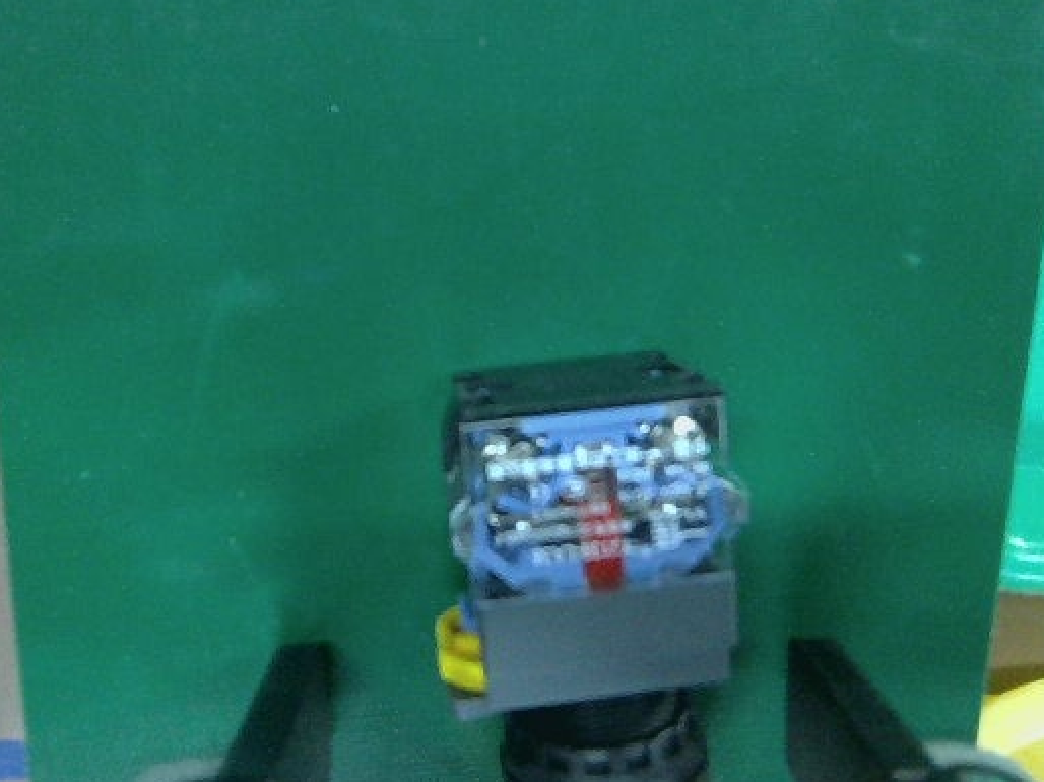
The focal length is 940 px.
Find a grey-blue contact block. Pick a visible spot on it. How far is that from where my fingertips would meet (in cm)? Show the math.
Where the fingertips would meet: pixel (554, 686), depth ≈ 16.0 cm
Grey-blue contact block: pixel (634, 638), depth ≈ 12.1 cm
Forward = object depth - fingertip depth = 12.1 - 16.0 = -3.9 cm
Right of the fingertips ≈ 0.8 cm
Down from the fingertips ≈ -2.1 cm
Distance = √(forward² + right² + down²) = √((-3.9)² + 0.8² + (-2.1)²) = 4.5 cm
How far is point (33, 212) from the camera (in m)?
0.123
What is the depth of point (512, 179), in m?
0.129
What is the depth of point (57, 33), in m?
0.119
